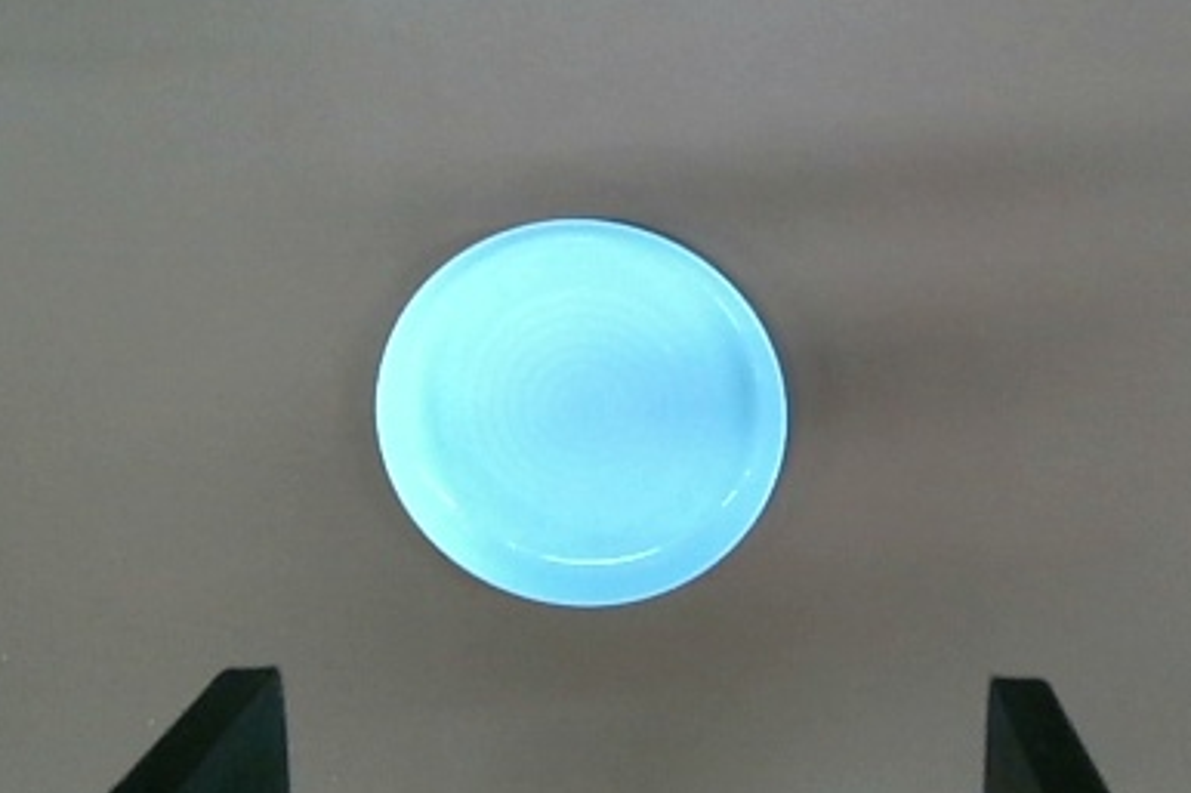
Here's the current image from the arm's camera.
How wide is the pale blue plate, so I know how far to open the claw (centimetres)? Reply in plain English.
Side to side, the width of the pale blue plate is about 18.5 cm.
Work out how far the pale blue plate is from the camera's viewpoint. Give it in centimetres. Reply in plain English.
From where the picture was taken, the pale blue plate is about 54.5 cm away.
